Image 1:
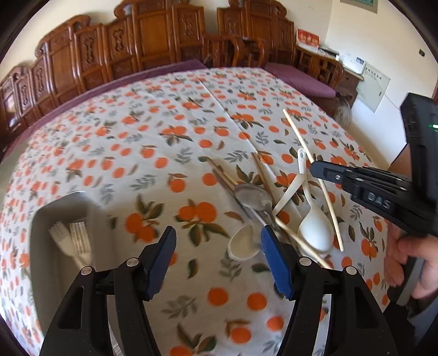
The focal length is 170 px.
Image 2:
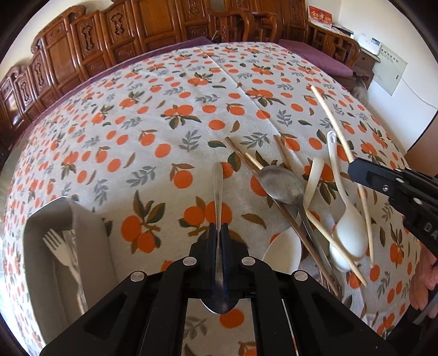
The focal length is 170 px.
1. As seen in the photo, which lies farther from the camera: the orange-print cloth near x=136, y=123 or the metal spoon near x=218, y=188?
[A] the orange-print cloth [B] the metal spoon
[A] the orange-print cloth
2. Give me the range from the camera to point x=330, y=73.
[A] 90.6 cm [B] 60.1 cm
[B] 60.1 cm
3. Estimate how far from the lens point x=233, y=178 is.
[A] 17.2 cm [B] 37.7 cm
[A] 17.2 cm
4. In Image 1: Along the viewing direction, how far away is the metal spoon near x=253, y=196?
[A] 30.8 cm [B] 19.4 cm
[B] 19.4 cm
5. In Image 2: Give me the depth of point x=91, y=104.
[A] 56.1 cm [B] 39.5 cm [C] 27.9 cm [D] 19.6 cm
[C] 27.9 cm
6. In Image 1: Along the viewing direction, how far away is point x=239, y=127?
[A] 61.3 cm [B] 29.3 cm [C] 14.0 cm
[B] 29.3 cm
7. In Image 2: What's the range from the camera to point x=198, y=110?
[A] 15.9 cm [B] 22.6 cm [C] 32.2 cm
[B] 22.6 cm
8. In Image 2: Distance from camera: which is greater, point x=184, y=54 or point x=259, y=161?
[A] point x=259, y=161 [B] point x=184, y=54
[B] point x=184, y=54
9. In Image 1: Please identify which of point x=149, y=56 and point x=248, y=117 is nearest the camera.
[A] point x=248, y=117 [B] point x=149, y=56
[A] point x=248, y=117
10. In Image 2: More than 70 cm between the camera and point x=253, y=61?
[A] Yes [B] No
[B] No
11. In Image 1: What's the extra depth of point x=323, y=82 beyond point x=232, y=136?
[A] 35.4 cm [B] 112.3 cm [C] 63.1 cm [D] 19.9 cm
[C] 63.1 cm
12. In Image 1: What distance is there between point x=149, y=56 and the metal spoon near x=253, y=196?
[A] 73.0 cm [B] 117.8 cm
[B] 117.8 cm
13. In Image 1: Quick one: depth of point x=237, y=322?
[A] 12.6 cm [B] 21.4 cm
[A] 12.6 cm
